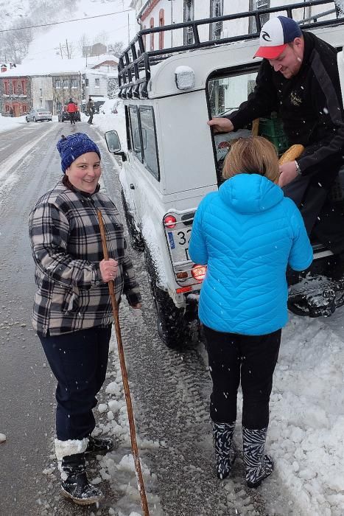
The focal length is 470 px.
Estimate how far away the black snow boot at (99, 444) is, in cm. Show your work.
Endpoints: (86, 445), (113, 445)
Real span ≈ 17.3 cm
Span in the image = 113 - 86 = 27 px
Depth = focal length × real span / span in the image = 470 × 17.3 / 27 = 301.1 cm
